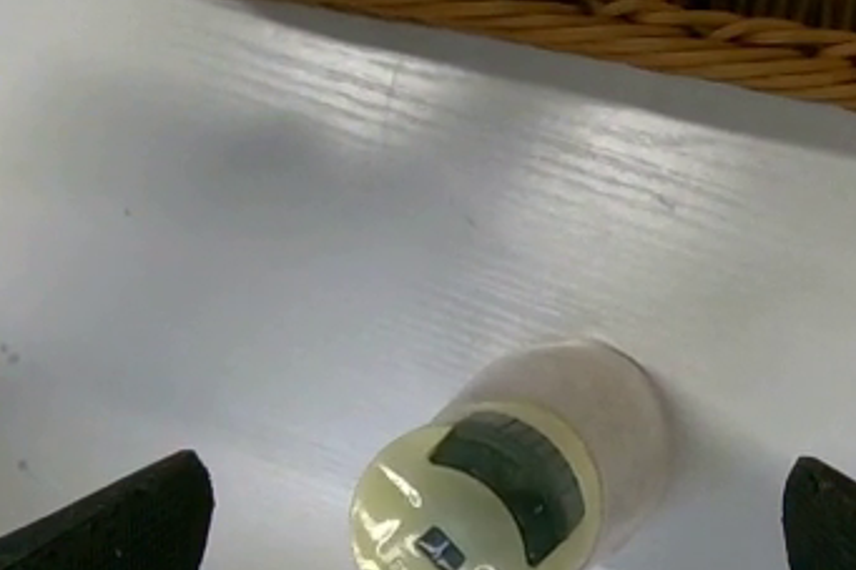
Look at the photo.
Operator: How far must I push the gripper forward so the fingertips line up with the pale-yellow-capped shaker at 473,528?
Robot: about 2 cm
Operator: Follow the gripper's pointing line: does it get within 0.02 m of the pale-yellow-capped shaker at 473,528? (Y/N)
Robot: N
